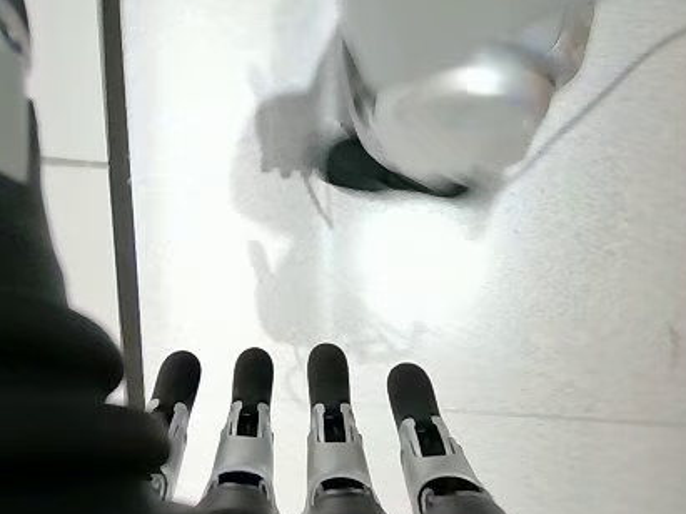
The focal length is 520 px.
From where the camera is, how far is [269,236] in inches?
23.98

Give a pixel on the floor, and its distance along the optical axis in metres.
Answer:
(641, 311), 0.632 metres

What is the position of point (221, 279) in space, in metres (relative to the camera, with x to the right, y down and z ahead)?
(-0.146, 0.028, 0.613)

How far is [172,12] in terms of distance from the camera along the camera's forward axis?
1.905ft

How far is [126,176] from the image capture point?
0.568 meters

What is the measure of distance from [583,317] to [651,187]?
154mm

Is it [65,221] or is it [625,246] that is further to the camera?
[625,246]

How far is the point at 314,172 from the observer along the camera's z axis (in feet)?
1.976

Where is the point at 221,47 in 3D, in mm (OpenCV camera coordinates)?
(-138, -237, 585)

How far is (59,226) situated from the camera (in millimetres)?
439

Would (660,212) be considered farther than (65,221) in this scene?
Yes

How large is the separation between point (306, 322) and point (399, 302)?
0.112 metres

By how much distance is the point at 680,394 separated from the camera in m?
0.640

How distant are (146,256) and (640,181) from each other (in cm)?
55.6

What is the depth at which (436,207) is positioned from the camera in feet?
2.031

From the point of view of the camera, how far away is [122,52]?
560mm

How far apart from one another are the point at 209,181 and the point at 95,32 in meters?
0.189
